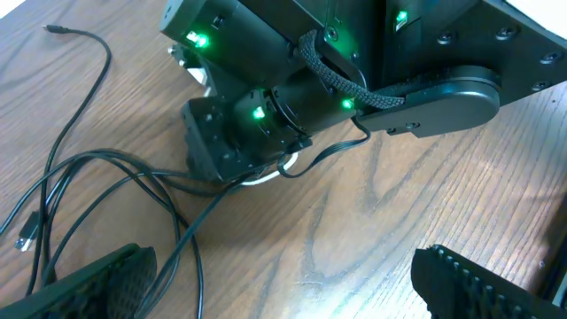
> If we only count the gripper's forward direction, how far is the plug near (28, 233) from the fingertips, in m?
0.165 m
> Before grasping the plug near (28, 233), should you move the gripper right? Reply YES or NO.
NO
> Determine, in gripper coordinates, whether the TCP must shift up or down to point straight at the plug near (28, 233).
down
